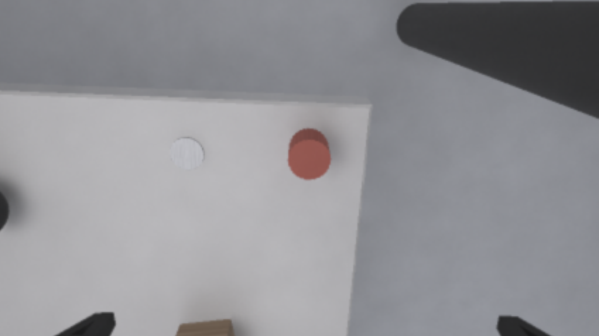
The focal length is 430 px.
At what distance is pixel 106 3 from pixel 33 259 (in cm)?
76.9

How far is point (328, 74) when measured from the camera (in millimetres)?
974

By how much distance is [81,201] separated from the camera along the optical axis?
0.30 meters

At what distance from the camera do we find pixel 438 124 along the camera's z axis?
1014mm

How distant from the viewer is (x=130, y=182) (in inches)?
11.48

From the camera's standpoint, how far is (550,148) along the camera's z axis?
103.4 centimetres

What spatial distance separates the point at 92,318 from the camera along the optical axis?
0.11 meters

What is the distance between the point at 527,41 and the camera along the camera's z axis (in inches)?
15.59

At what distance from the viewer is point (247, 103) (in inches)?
10.72

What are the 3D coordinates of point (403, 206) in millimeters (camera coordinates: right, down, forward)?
(266, 101, 1090)

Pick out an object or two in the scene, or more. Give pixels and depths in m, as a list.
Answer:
- cap [308,154]: 0.257 m

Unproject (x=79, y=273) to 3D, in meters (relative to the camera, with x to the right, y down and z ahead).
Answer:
(-0.164, 0.079, 0.318)
